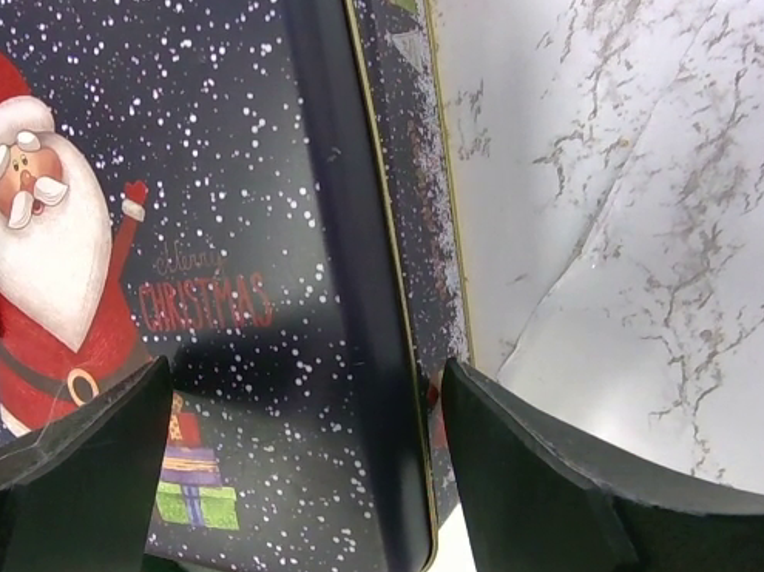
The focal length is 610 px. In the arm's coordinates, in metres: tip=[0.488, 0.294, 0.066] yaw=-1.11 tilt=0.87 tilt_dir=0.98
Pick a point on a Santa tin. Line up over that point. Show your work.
Santa tin: at (169, 145)
Where the gripper would land: (304, 378)
Offset right in the picture ≈ -0.021 m
Offset up in the picture ≈ 0.056 m
Picture right, in the arm's axes = (cos(yaw), sin(yaw)) = (cos(-1.11), sin(-1.11)) = (0.445, -0.896)
Picture up, in the arm's axes = (-sin(yaw), cos(yaw)) = (0.896, 0.445)
Move = offset right · picture right + offset up · picture up = -0.021 · (0.445, -0.896) + 0.056 · (0.896, 0.445) = (0.041, 0.044) m
New position = tip + move = (0.488, 0.294) + (0.041, 0.044) = (0.529, 0.338) m
Length of the move = √(0.041² + 0.044²) = 0.060 m
Lined up already (within 0.02 m)? 0.060 ≥ 0.02, so no
